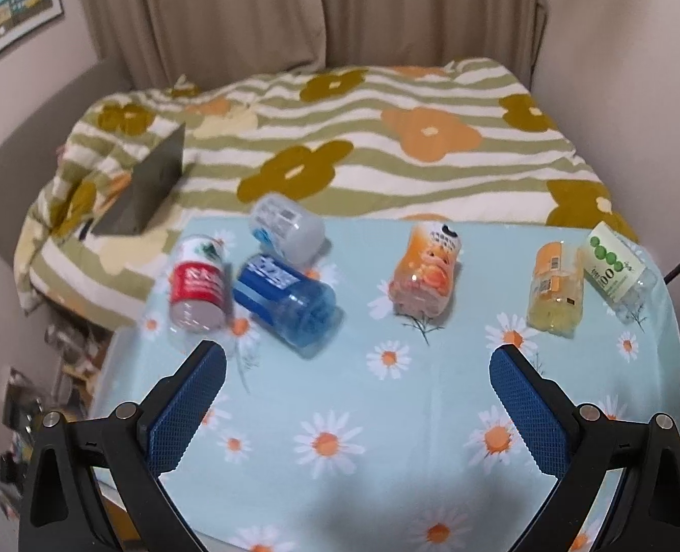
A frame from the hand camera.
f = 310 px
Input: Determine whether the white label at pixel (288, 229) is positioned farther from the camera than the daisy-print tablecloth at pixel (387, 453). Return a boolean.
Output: True
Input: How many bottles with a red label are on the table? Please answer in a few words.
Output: One bottle
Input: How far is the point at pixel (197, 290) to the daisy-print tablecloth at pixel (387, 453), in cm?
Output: 23.5
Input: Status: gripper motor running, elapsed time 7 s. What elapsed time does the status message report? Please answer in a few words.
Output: 7 s
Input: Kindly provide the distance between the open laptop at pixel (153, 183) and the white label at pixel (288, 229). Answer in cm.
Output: 61.7
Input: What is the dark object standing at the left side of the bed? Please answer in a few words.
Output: An open laptop
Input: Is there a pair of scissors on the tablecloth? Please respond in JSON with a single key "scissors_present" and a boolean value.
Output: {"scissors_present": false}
